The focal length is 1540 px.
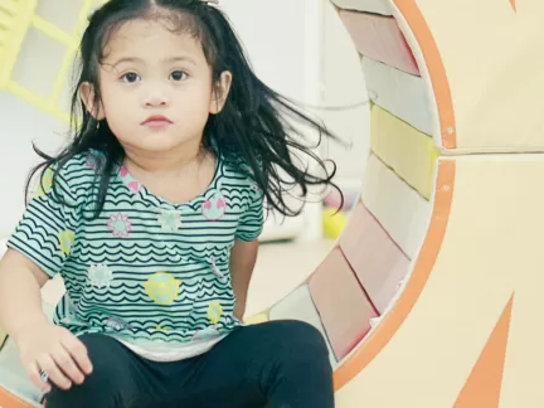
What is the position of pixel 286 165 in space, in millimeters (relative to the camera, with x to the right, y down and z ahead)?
(19, -50, 2005)

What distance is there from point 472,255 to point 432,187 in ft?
0.31

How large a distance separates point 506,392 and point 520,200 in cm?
23

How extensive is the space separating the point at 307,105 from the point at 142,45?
8.09ft

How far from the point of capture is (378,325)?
183 cm

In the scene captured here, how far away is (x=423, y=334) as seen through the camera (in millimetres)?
1811

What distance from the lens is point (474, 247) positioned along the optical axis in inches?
71.1

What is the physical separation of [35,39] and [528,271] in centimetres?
239

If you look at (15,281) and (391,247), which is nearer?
(15,281)

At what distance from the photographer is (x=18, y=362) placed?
2.14 m

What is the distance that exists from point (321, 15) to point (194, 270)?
2.56 metres

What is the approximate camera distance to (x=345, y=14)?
7.54 ft

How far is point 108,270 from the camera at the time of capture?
1877mm

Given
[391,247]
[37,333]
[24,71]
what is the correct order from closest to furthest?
1. [37,333]
2. [391,247]
3. [24,71]

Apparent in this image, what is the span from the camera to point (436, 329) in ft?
5.94

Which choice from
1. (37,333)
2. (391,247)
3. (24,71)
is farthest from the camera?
(24,71)

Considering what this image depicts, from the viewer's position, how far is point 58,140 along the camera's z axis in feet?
13.4

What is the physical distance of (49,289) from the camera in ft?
12.6

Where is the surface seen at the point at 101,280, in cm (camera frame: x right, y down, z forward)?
(-21, 9, 188)

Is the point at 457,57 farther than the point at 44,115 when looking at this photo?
No

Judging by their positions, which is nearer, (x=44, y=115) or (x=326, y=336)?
(x=326, y=336)

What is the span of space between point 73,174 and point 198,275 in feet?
0.65

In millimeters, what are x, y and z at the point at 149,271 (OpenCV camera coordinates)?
(-150, 82, 1875)
